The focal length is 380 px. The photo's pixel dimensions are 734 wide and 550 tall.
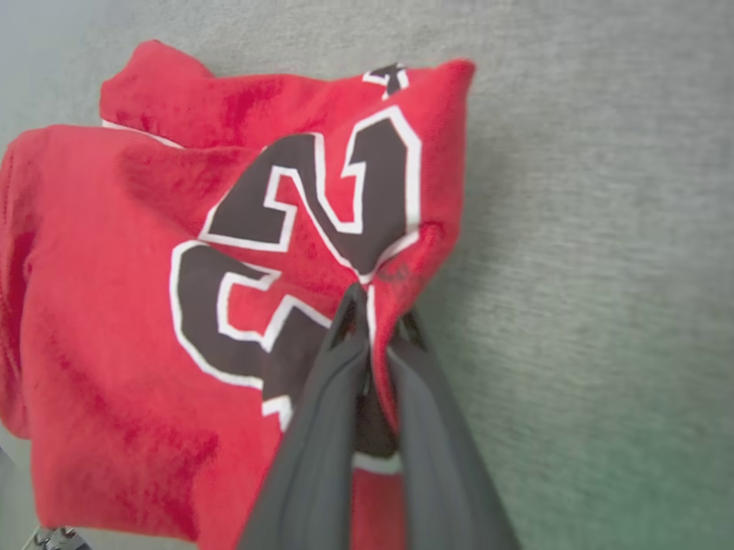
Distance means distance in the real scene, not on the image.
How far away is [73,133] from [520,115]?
19.7 cm

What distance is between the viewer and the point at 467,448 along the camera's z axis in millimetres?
60

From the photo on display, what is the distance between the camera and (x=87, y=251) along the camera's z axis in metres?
0.15

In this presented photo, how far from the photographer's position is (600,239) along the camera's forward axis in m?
0.10

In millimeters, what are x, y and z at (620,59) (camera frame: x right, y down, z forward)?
(75, -64, 106)

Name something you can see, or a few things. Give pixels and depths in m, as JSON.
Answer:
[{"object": "garment", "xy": [127, 305], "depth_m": 0.141}]

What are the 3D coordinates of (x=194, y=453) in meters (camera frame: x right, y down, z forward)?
(-0.060, 0.062, 0.129)

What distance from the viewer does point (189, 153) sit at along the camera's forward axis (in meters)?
0.15

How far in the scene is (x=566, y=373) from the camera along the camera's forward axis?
95 mm

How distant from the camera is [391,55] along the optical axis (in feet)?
0.47

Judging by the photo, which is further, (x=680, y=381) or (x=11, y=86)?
(x=11, y=86)

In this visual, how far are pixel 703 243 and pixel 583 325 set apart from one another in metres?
0.04

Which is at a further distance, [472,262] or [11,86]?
[11,86]

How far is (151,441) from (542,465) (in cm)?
13.2

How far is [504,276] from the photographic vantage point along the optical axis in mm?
105

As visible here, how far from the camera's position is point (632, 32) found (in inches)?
4.21

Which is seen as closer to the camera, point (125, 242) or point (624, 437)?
point (624, 437)

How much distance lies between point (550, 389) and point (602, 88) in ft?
0.29
